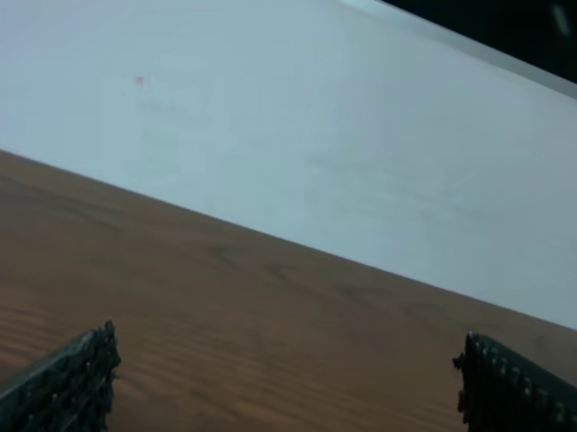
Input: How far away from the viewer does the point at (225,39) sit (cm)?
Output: Maybe 53.3 centimetres.
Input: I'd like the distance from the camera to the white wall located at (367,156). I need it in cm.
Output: Estimated at 59.8 centimetres.
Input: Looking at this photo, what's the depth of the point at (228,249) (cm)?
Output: Its depth is about 55.4 centimetres.
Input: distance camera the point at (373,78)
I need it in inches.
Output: Approximately 21.9 inches.
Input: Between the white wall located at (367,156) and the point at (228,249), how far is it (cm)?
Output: It's about 25.0 centimetres.
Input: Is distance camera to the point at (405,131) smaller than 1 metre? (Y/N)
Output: Y
